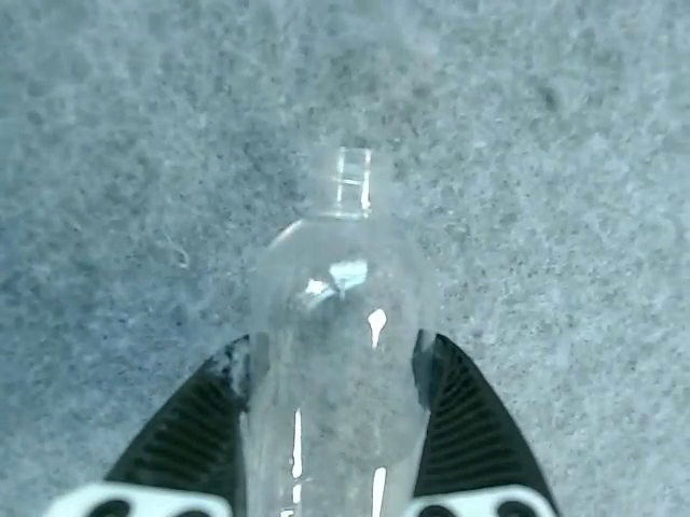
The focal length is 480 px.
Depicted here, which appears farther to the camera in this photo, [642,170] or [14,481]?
[642,170]

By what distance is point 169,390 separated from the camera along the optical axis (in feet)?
0.471

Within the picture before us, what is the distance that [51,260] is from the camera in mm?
134

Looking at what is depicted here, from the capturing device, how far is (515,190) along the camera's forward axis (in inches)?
6.12

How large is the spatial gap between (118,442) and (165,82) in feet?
0.342

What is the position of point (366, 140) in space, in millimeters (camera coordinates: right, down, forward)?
(3, -36, 146)

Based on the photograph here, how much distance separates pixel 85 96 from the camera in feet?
0.431

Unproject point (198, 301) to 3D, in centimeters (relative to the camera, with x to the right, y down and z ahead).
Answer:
(-4.6, 1.2, 14.2)

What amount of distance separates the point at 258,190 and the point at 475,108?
0.234 ft

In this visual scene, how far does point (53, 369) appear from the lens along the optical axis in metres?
0.137

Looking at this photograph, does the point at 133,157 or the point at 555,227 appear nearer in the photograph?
the point at 133,157

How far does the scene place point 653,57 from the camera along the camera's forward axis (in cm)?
15.9

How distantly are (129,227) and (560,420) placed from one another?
15.0cm

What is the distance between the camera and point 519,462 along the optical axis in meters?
0.084

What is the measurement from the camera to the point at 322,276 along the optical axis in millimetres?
136

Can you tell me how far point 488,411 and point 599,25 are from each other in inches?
5.15

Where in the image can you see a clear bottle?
(340, 312)

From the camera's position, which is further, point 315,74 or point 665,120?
point 665,120
